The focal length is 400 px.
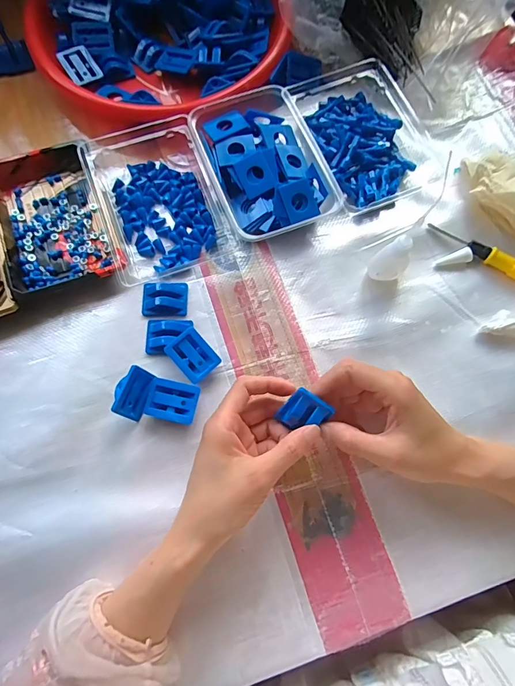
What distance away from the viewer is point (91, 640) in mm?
258

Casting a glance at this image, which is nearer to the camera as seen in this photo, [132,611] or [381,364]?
[132,611]

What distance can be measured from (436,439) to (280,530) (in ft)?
0.49

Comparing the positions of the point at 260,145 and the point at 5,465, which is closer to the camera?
the point at 5,465

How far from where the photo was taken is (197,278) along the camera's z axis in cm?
40.6

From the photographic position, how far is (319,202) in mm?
407

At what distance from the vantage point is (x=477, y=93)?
1.583ft

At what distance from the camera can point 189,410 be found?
353mm

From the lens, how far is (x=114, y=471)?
0.35m

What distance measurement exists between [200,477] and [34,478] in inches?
6.61

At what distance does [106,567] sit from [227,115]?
0.45m

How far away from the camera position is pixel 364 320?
0.39 meters

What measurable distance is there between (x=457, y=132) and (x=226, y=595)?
539 millimetres

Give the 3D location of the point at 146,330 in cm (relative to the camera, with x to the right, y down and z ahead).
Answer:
(-10.8, -1.3, 38.5)

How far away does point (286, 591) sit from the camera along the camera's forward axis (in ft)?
1.07

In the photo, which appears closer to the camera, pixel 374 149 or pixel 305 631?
pixel 305 631

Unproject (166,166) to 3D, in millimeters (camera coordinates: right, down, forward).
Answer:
(-100, -193, 433)

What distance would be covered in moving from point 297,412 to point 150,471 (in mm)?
145

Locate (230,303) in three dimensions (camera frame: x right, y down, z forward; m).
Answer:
(-0.027, -0.040, 0.395)

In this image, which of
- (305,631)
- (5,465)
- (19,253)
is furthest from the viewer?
(19,253)

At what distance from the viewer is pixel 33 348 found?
1.254ft

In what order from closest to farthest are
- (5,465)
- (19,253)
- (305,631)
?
(305,631) → (5,465) → (19,253)

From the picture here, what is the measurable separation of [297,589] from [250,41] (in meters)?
0.57
